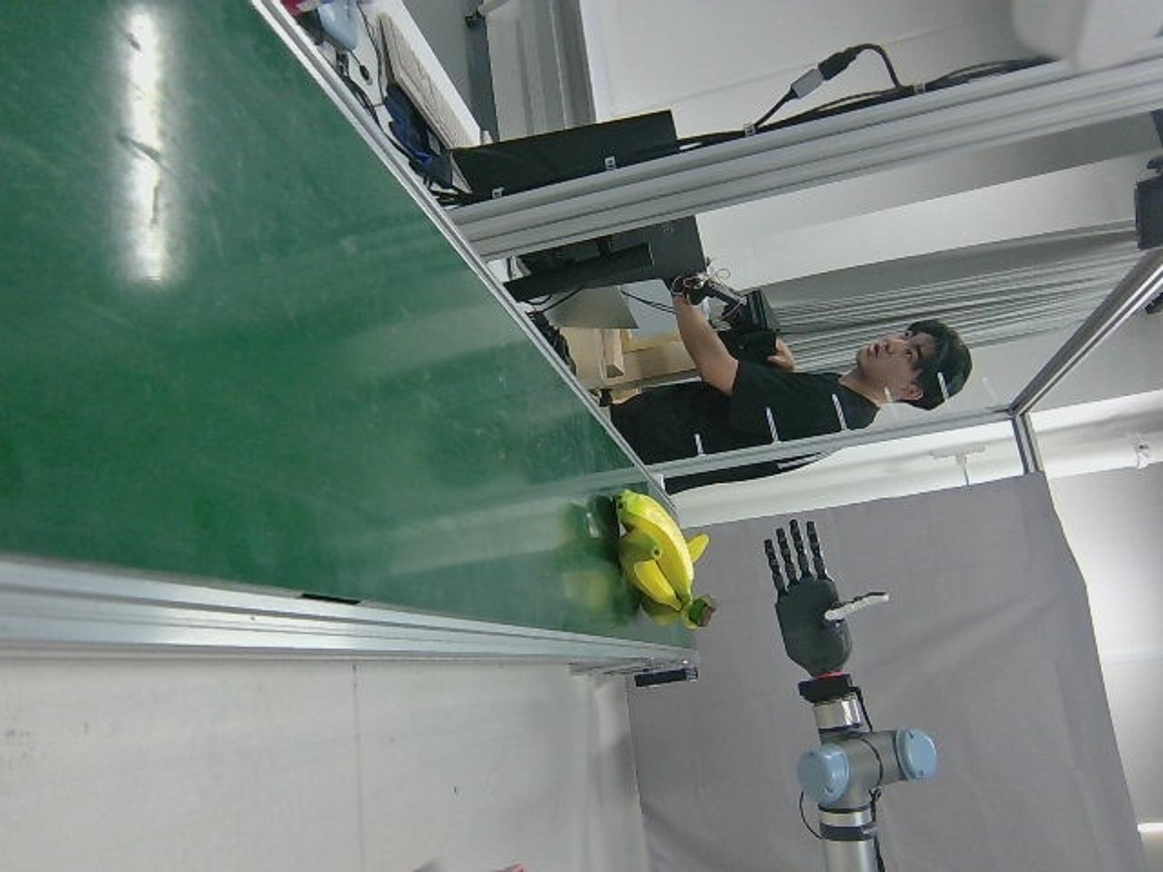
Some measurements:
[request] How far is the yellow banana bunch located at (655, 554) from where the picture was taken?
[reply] around 1024 mm
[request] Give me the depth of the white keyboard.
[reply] around 1357 mm
